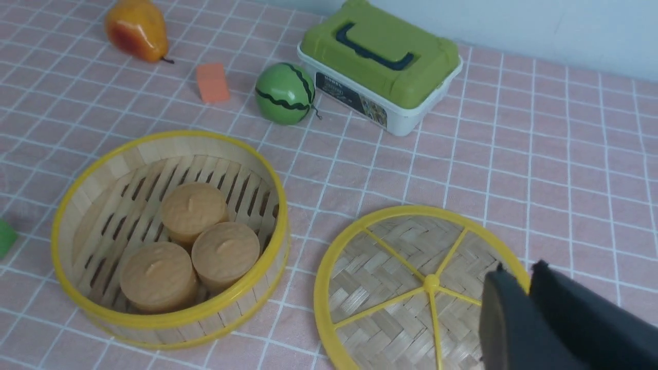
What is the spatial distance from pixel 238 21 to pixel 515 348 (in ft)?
2.353

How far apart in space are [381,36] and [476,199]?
0.220m

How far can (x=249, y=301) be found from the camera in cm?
40.6

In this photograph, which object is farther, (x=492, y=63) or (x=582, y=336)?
(x=492, y=63)

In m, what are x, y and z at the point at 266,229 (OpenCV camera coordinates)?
(-0.060, 0.039, 0.442)

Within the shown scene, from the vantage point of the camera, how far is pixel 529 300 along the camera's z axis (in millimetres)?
98

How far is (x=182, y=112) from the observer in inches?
23.50

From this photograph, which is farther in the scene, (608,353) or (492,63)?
(492,63)

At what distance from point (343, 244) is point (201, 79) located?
0.287 meters

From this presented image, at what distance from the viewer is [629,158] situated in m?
0.556

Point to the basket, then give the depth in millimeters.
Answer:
[170, 321], 363 millimeters

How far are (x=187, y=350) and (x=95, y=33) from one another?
0.518 metres

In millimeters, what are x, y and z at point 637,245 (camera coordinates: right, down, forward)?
(320, 60, 485)

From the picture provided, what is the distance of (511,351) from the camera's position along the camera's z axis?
7.8 centimetres

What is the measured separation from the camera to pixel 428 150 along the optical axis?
0.563 m

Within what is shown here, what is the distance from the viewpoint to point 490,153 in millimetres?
560

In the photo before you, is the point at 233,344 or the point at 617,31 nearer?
the point at 233,344

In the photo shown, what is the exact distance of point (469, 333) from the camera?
0.413m
